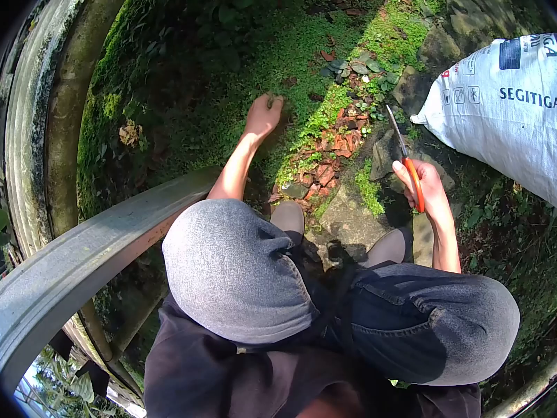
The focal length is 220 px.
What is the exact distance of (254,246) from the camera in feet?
0.536

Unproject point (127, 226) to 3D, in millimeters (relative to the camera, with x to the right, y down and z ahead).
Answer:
(-196, 21, 228)

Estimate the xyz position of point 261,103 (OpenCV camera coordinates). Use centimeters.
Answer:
(-3.7, -22.0, 40.8)

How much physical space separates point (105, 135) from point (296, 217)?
31.52 inches

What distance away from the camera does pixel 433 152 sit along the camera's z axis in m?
0.408

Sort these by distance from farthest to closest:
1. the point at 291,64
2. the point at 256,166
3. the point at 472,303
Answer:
the point at 256,166 → the point at 291,64 → the point at 472,303

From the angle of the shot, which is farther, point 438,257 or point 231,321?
point 438,257

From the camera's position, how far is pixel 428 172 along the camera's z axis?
11.45 inches

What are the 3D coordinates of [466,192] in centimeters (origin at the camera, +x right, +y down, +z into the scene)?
(51.8, -5.0, 42.0)

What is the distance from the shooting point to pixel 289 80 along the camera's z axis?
448 millimetres

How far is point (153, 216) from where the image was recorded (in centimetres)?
26.8

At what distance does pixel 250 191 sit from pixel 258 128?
20.7 cm

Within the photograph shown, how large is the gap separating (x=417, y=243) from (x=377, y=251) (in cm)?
14.3

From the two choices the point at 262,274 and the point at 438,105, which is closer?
the point at 262,274

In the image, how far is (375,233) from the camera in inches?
20.36

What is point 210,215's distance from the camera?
176mm

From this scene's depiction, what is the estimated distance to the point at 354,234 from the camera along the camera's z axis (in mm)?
535

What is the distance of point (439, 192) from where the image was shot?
0.900ft

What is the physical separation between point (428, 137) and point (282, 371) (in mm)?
546

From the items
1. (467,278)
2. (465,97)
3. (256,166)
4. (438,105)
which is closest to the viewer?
(467,278)

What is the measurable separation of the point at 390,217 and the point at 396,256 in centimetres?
10.0

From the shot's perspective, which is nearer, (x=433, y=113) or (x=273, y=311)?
(x=273, y=311)

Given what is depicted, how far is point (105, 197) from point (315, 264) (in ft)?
3.126
